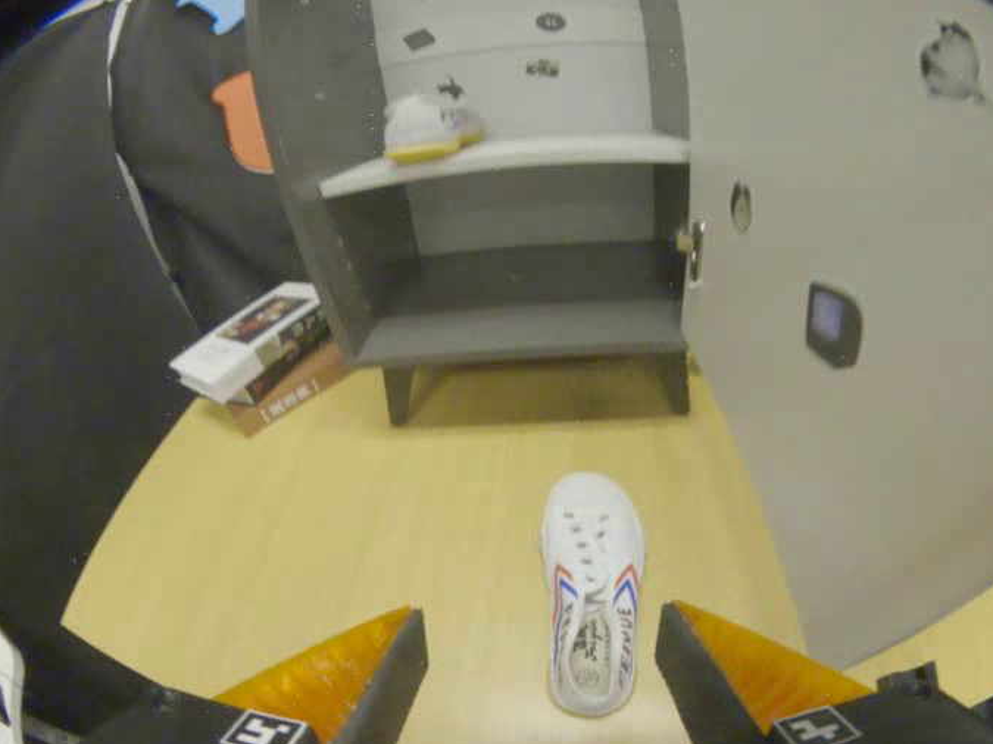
the grey shoe cabinet near (515, 321) range from camera (cm)	49.3
the white shoe near (592, 591) observed depth (cm)	33.1
d(the white shoe near (592, 591), the wooden floor board near (309, 527)) (cm)	31.5
the white shoe near (592, 591) real width (cm)	6.6
